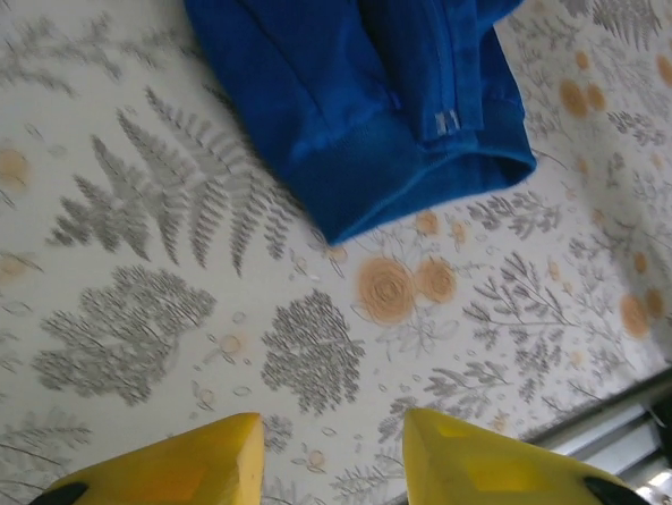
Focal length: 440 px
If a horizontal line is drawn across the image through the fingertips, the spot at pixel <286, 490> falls below it.
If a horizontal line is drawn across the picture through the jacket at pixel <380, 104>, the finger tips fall below it.
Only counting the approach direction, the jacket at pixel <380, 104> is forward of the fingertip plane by 6.7 in.
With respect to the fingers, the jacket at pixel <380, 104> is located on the right.
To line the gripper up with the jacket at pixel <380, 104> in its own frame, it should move 1.0 in to the right and 2.0 in up.
